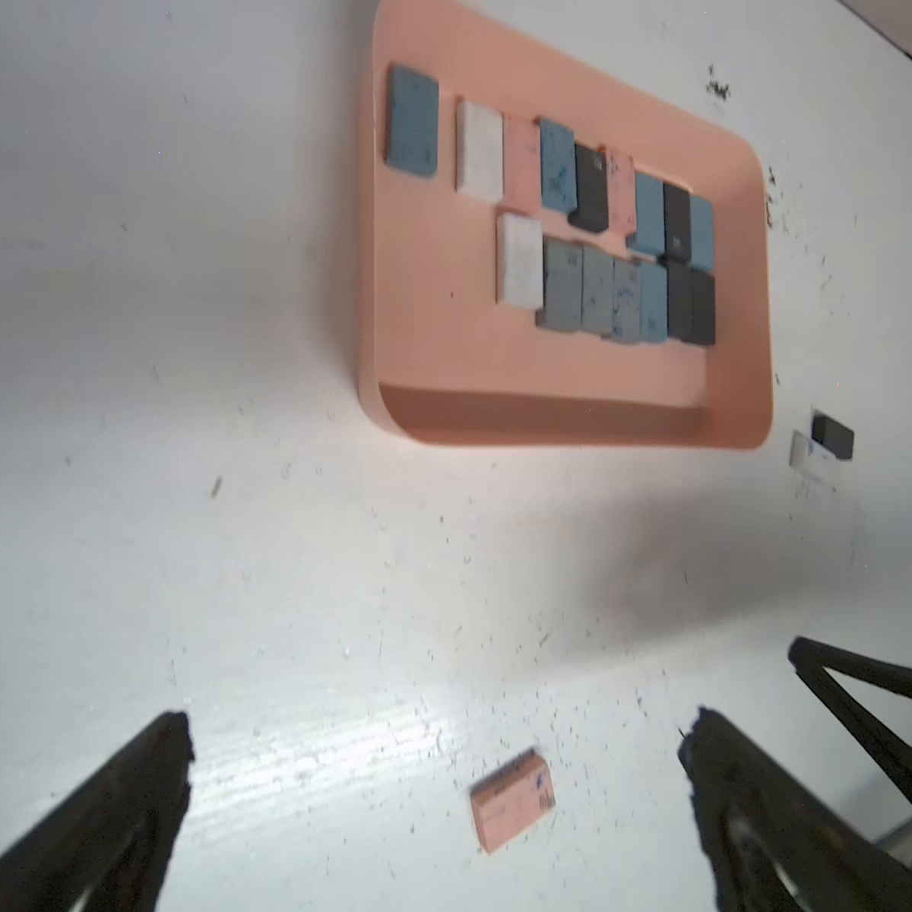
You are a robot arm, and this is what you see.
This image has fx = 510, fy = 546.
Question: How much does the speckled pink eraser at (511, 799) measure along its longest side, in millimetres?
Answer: 45 mm

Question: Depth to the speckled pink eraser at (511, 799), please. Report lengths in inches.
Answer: 10.3 in

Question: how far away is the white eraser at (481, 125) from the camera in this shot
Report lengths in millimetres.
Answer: 269 mm

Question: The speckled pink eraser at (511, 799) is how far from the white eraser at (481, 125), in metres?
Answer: 0.327 m

